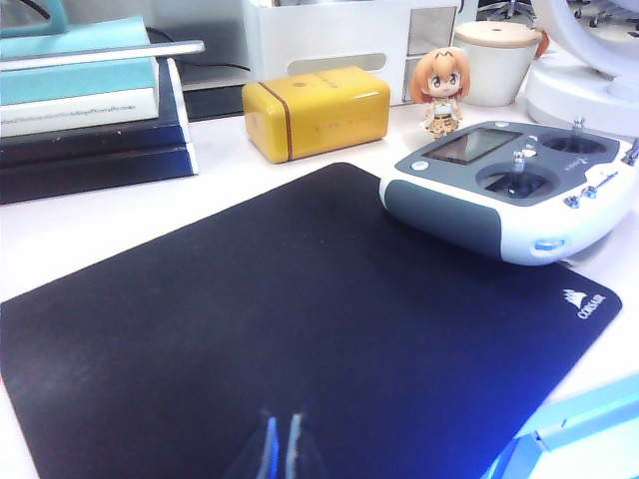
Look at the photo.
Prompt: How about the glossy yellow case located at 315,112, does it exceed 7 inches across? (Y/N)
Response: N

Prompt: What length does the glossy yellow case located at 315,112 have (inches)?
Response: 6.1 inches

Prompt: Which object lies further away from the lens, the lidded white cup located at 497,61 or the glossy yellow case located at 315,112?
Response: the lidded white cup

